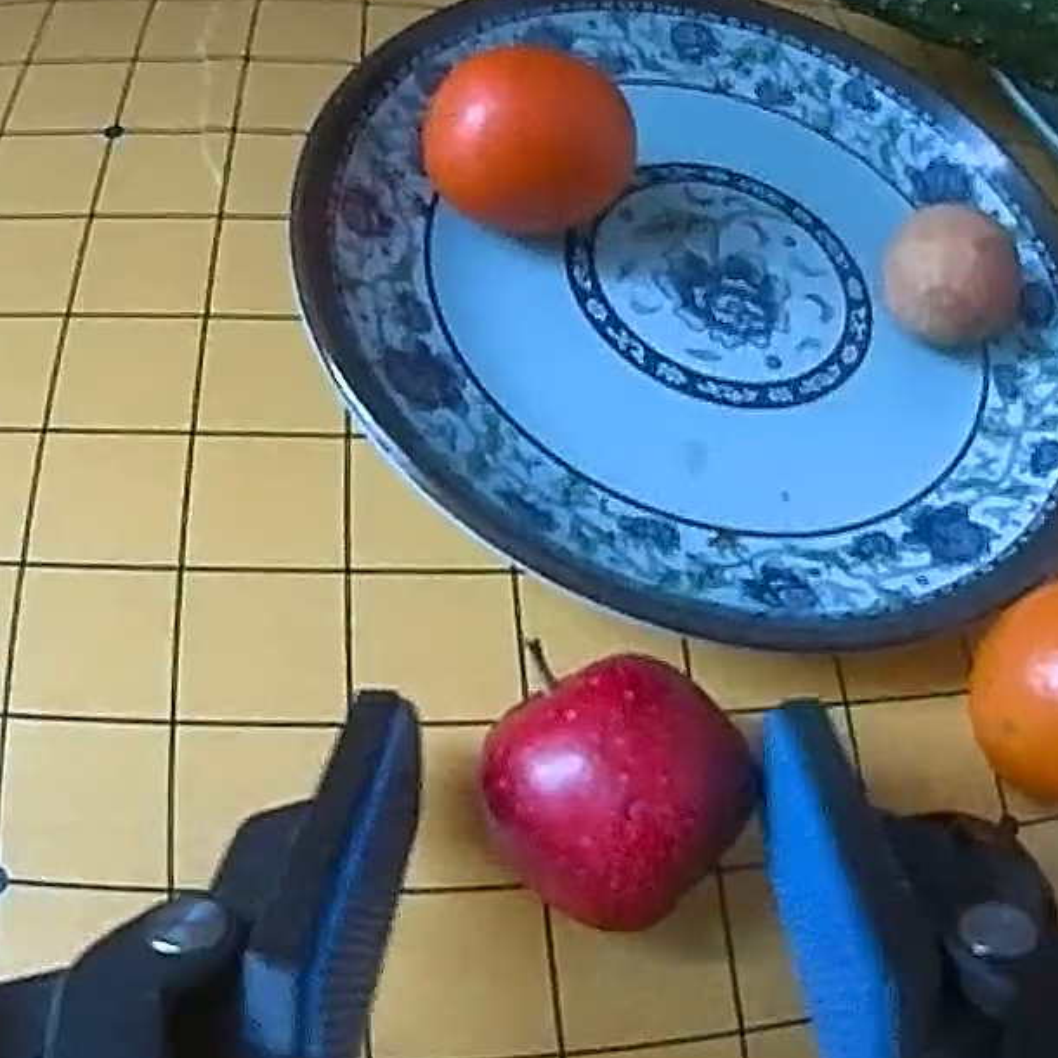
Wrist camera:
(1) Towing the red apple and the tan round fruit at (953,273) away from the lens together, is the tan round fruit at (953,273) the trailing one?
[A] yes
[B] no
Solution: [B] no
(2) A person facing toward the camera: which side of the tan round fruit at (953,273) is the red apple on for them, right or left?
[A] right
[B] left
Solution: [A] right
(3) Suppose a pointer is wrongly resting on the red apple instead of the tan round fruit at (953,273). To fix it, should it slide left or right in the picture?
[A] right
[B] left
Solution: [A] right
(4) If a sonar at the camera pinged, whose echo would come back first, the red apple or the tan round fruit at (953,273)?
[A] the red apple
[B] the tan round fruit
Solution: [A] the red apple
